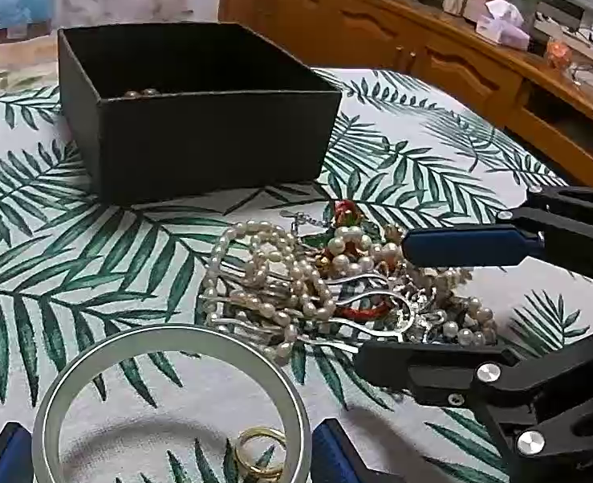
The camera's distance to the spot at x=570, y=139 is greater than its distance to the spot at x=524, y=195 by 763 millimeters.
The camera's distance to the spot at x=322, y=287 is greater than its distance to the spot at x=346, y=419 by 37 millimeters.
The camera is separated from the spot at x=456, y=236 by 208 millimeters.
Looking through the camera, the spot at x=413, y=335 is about 206 millimeters away.
